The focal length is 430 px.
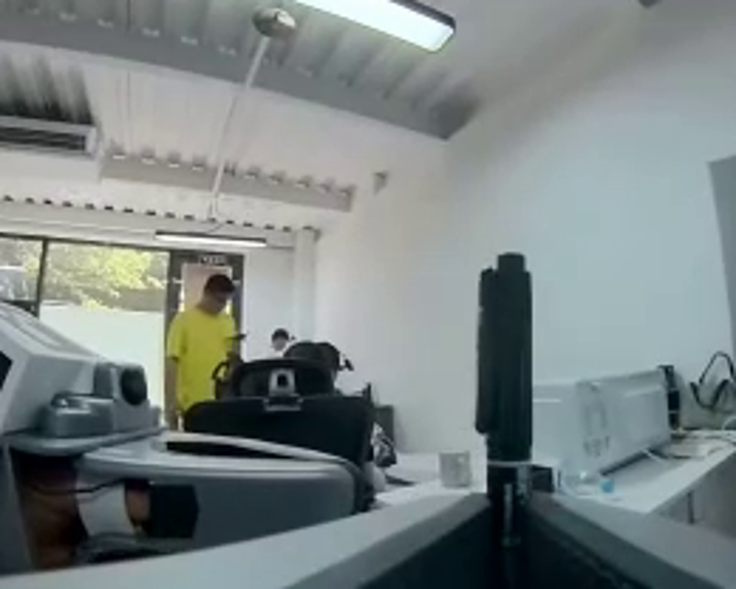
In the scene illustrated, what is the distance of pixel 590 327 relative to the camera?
1780 millimetres

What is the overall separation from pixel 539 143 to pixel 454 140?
90.5cm

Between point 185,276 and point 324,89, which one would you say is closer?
point 324,89

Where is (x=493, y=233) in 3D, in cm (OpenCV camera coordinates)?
(73.8, -36.7, 246.5)

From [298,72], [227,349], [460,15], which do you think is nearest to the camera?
[460,15]

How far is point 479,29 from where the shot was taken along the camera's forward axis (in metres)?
2.11

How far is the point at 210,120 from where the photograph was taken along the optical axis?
3230mm

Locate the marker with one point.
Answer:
(508, 349)

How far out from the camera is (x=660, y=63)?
4.753 feet

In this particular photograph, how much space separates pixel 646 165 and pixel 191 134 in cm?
332.9

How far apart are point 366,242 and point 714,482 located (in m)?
3.52

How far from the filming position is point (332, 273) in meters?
4.98

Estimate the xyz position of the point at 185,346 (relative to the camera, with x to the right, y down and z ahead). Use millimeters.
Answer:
(-1317, 370, 3165)

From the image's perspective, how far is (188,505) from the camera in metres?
0.16

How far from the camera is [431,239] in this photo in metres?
3.11

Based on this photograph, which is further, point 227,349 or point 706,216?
point 227,349

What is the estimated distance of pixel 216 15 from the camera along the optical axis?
2.19 m

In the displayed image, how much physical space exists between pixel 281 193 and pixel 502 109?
8.156ft
